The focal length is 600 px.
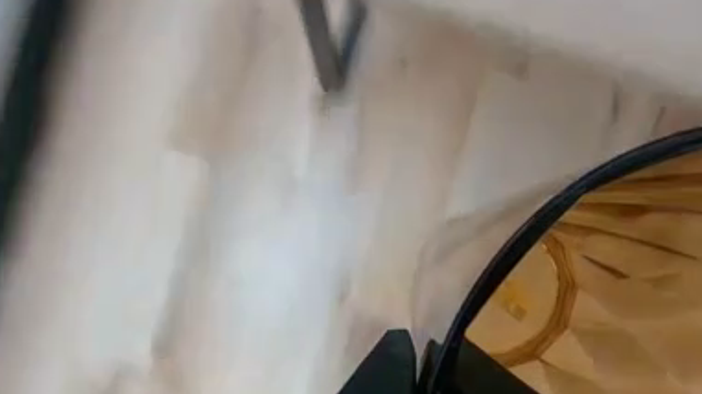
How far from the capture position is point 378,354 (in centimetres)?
9.2

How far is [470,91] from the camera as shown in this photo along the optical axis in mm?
335

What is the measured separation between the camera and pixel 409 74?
337mm

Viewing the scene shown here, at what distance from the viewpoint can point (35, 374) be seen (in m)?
0.333

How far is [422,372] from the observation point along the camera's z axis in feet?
0.292

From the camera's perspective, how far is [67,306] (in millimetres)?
335

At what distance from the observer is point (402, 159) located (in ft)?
1.094

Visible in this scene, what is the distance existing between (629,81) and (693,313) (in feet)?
0.261

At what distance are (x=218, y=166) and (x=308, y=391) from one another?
0.444 ft

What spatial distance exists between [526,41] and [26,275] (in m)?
0.296

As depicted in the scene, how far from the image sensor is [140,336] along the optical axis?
33.2cm

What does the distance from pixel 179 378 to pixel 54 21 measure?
0.684 ft

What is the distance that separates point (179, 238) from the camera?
0.335 meters

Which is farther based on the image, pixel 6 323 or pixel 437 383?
pixel 6 323

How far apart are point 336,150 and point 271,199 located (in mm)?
45

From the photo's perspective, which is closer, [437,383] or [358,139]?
[437,383]

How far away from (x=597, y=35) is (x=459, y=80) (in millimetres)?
152

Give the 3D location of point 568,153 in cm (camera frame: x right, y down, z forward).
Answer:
(12.0, -2.3, 33.0)

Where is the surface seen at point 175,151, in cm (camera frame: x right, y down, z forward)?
(-9.8, -2.5, 33.9)

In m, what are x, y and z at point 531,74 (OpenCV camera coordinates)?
(0.100, -0.067, 0.334)
